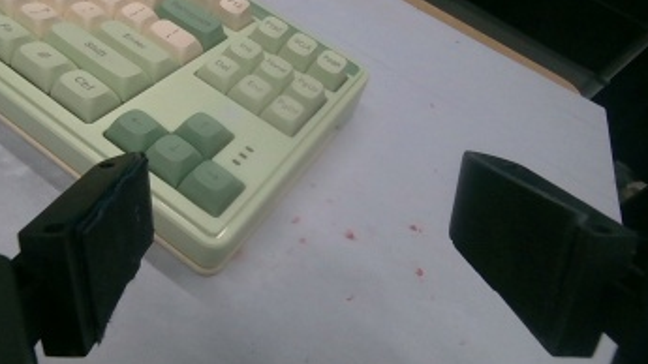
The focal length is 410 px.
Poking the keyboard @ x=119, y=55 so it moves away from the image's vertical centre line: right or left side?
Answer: Right
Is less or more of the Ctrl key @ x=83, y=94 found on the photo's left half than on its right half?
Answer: More
